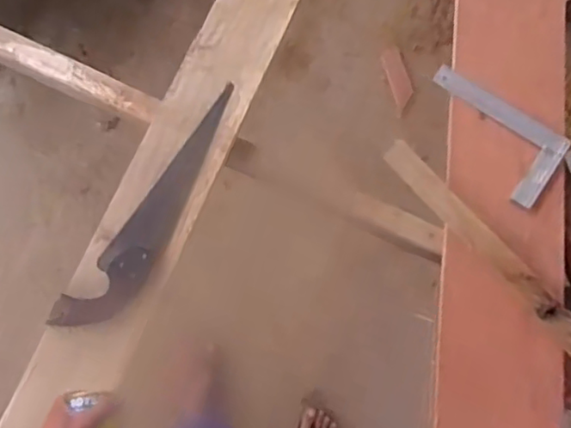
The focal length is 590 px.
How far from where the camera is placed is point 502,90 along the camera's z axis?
1.130 meters

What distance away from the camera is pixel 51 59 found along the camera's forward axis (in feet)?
3.364

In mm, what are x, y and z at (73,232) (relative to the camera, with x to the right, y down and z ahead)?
(-548, 44, 1473)

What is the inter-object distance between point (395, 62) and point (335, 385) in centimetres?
86.4

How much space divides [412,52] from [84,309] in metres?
1.158

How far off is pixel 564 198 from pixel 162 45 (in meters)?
1.083

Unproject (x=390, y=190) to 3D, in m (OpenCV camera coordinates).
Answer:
(0.255, -0.066, 1.514)

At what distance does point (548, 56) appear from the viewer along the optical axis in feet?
3.671

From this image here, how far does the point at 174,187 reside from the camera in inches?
39.14

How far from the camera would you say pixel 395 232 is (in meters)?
1.102

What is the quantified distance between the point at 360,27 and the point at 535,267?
880 millimetres

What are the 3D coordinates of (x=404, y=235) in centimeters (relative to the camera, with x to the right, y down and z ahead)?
(20.7, 3.2, 110.0)

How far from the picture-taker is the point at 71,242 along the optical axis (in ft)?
4.824

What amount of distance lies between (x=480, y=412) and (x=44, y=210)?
1.085m

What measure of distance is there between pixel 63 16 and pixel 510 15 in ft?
3.700

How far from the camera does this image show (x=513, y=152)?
3.533 feet

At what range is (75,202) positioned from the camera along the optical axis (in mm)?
1480

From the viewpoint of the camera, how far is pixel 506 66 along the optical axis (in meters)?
1.130
